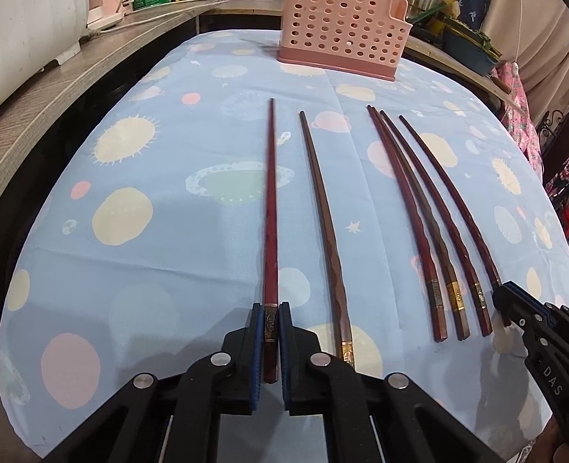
Input: Work out how far the point at [101, 314] is from the camera's viewpoint. I need it in millimetres. Roughly is fine.
Output: 112 mm
Input: How far from the camera would you say the point at [235, 83] is, in millimetres? Roughly is fine.
Output: 252 mm
Input: The point at [400, 415] is how far from the point at [446, 248], in millimetres? Roughly is fine.
Output: 150 mm
Input: Work out how far the point at [446, 248] is from the camera's viewpoint. I need it in millimetres. Roughly is fine.
Output: 160 mm
Input: What is the distance between the camera and the point at [363, 337], in millimetres? Roughly is fine.
Output: 126 mm
Input: How far does the camera sit from the point at [240, 207], in millimetres? Roughly is fine.
Output: 161 mm
